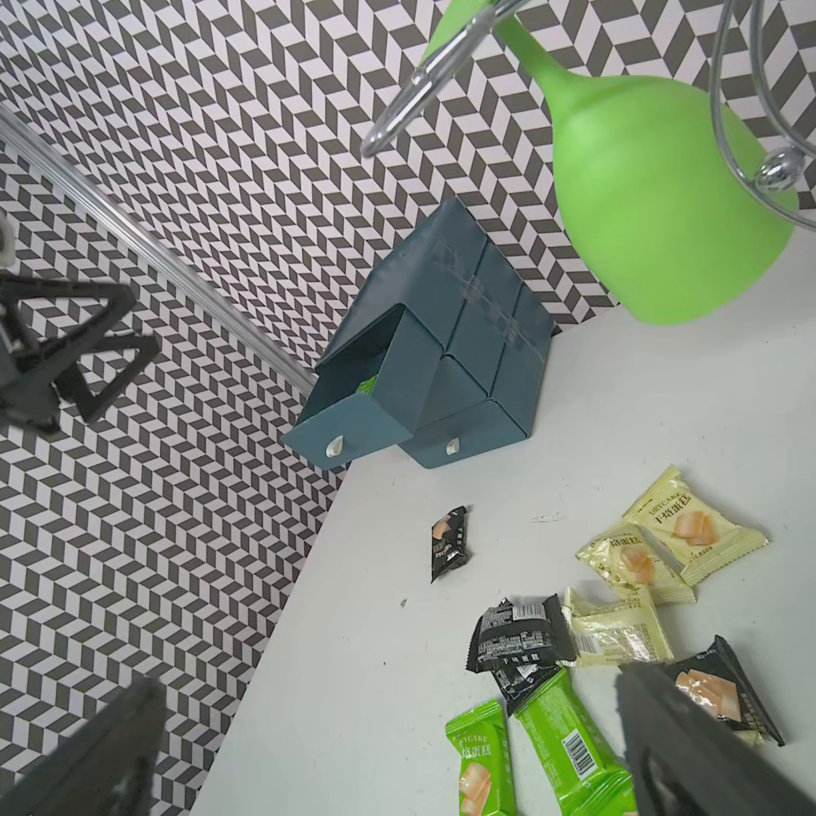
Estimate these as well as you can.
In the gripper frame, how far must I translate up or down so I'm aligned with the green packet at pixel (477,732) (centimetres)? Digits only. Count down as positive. 27.6
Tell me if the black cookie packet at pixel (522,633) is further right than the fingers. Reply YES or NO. YES
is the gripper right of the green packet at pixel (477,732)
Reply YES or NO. NO
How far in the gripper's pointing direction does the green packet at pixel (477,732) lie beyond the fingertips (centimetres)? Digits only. 16.0
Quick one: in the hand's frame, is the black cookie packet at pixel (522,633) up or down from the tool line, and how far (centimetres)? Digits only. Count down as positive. 21.5
